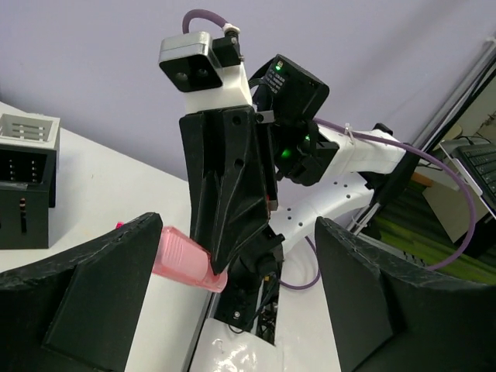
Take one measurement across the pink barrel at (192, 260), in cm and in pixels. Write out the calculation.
Physical size ≈ 2.5 cm
Endpoints: (185, 283), (198, 243)
Size in the image = √((198 − 185)² + (283 − 243)²) = 42 px
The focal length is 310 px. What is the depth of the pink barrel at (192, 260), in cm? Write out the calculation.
Distance = focal length × physical size ÷ size in the image = 310 × 2.5 ÷ 42 = 18.5 cm
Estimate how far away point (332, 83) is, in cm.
64.3
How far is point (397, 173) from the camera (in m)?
0.516
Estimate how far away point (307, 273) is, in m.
0.692
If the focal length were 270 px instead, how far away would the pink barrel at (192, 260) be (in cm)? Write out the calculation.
Distance = focal length × physical size ÷ size in the image = 270 × 2.5 ÷ 42 = 16.1 cm
